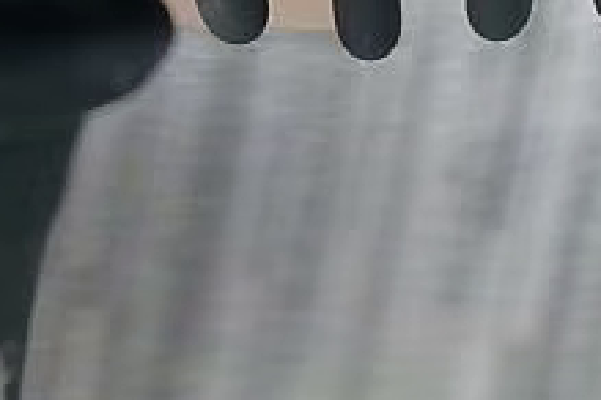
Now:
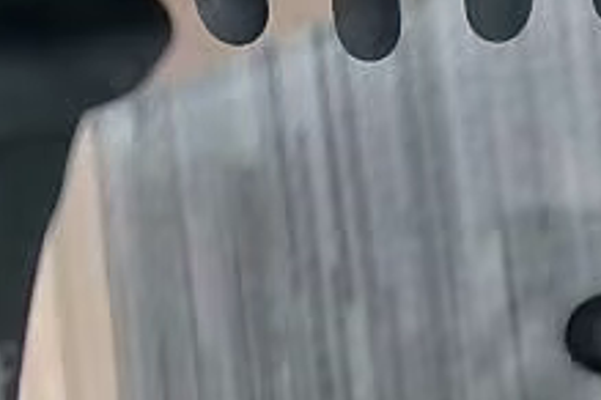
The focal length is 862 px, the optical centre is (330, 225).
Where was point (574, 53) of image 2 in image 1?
[382, 142]
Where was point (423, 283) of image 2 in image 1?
[168, 308]
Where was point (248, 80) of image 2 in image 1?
hidden
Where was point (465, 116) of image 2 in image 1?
[261, 162]
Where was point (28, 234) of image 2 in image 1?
on the gripper
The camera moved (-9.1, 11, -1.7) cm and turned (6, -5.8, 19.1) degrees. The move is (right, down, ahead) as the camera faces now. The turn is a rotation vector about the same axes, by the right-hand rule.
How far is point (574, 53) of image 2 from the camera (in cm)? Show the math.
Same point in image 1: (382, 142)
Lens distortion: small
Without the rotation = (382, 142) rotated by (-6, 5.8, -19.1) degrees = (453, 204)
Parallax in y = 204 - 53 = 151 px
Pixels from centre = 204 - 225 = -21 px
Depth = (focal length · move down - pixels from centre · move ahead) / parallax = (862 · 11 - (-21) · (-1.7)) / 151 = (9482 - 35.7) / 151 = 9446.3 / 151 = 62.6 cm
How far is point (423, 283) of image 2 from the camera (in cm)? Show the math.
Same point in image 1: (168, 308)
Lens distortion: small
Without the rotation = (168, 308) rotated by (-6, 5.8, -19.1) degrees = (304, 432)
Parallax in y = 432 - 283 = 149 px
Pixels from centre = 432 - 225 = 207 px
Depth = (focal length · move down - pixels from centre · move ahead) / parallax = (862 · 11 - 207 · (-1.7)) / 149 = (9482 - (-351.9)) / 149 = 9833.9 / 149 = 66.0 cm
